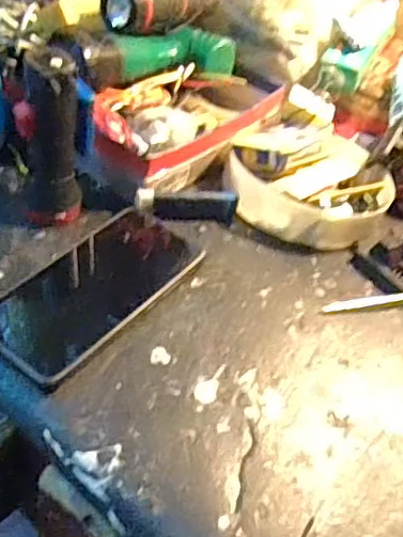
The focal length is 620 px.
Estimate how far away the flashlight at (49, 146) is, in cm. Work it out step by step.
Endpoints: (49, 45), (54, 226)
Actual span ≈ 13.1 cm
Apparent span = sqrt((54 - 49)^2 + (226 - 45)^2) = 181 px
Depth = focal length * actual span / apparent span = 620 * 13.1 / 181 = 44.9 cm
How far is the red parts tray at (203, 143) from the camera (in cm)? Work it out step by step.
Endpoints: (93, 103), (285, 98)
Actual span ≈ 16.7 cm
Apparent span = sqrt((285 - 93)^2 + (103 - 98)^2) = 192 px
Depth = focal length * actual span / apparent span = 620 * 16.7 / 192 = 53.9 cm
